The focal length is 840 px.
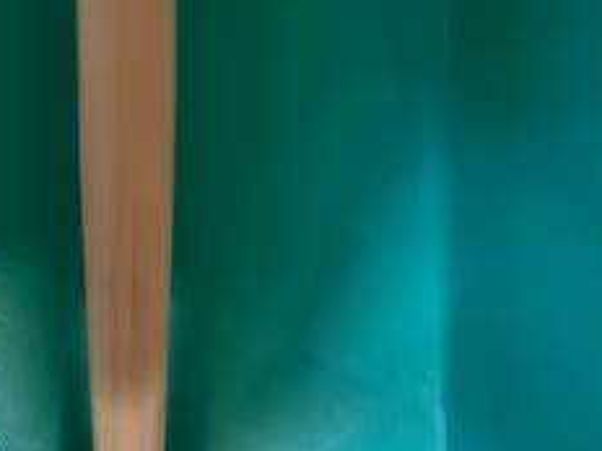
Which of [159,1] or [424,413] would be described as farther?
[424,413]

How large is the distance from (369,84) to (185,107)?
0.015m

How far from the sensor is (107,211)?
7.0cm

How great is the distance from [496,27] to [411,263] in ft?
0.071

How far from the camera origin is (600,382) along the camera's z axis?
7.8 cm

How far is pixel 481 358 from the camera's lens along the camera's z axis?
8.3 cm

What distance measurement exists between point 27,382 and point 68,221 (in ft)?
0.061

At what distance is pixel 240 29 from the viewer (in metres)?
0.066

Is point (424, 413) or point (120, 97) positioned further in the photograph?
point (424, 413)

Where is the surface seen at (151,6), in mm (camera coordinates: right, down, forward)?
(-11, -16, 63)

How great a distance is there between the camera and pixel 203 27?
6.5 centimetres

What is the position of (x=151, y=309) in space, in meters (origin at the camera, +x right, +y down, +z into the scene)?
(-0.014, 0.008, 0.075)

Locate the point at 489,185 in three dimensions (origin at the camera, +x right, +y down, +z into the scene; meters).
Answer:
(0.015, -0.003, 0.074)

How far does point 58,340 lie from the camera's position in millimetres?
76

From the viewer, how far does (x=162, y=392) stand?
0.080 m

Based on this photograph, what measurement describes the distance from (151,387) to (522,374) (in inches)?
1.33

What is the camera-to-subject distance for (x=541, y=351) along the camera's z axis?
0.079 metres

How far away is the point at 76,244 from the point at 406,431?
40 millimetres

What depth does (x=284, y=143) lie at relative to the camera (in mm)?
71
